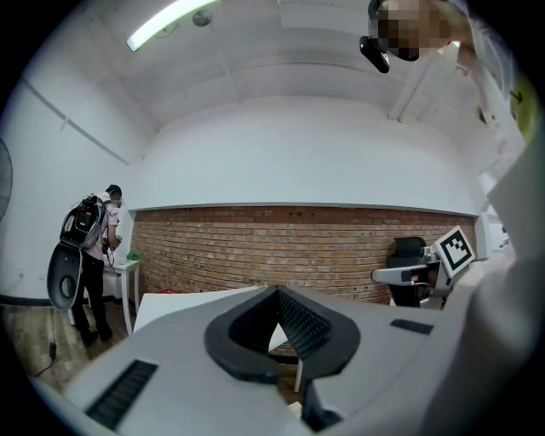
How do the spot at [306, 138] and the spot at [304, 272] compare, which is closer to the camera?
spot at [304, 272]
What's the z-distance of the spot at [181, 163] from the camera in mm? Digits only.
1276
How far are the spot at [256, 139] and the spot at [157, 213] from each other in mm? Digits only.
1538
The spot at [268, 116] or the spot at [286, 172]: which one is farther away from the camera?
spot at [268, 116]
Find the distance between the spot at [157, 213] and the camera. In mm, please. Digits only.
1339
